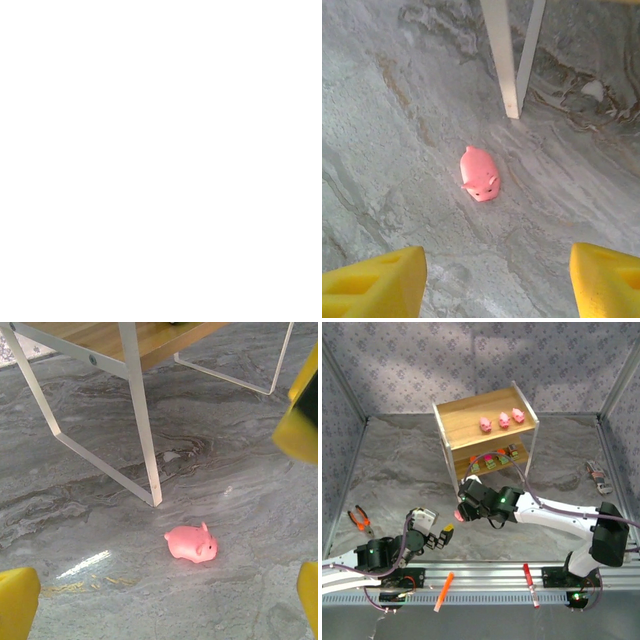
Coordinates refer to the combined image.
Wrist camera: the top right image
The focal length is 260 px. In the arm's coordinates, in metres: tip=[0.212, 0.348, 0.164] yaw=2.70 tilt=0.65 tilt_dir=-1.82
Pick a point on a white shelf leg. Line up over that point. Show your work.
White shelf leg: at (504, 59)
Where the gripper would land: (521, 229)
Gap right in the picture: about 0.001 m
Gap up in the picture: about 0.101 m
Picture right, in the arm's axes = (cos(yaw), sin(yaw)) = (cos(2.70), sin(2.70)) = (-0.904, 0.427)
Picture up, in the arm's axes = (-sin(yaw), cos(yaw)) = (-0.427, -0.904)
Move = gap right * picture right + gap up * picture up = 0.001 * (-0.904, 0.427) + 0.101 * (-0.427, -0.904) = (-0.044, -0.091) m
Goal = tip + move = (0.212, 0.348) + (-0.044, -0.091) = (0.168, 0.257) m
Length of the move = sqrt((-0.044)^2 + (-0.091)^2) = 0.101 m
Lined up already (within 0.02 m)? 0.101 >= 0.02, so no
